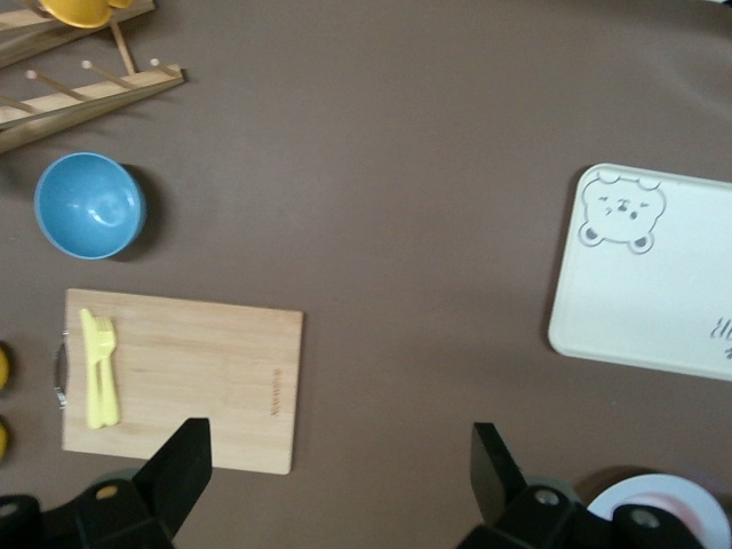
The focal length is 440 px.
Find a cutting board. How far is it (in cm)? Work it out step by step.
Position in the image: (220, 363)
Edges: (68, 370), (297, 393)
Span in pixels = sqrt((297 - 68)**2 + (393 - 370)**2) = 230 px
Actual span ~ 32.8 cm
Distance = focal length * actual span / span in pixels = 440 * 32.8 / 230 = 62.7 cm
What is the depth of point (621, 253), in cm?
60.7
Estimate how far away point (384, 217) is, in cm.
60.9
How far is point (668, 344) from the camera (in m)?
0.618
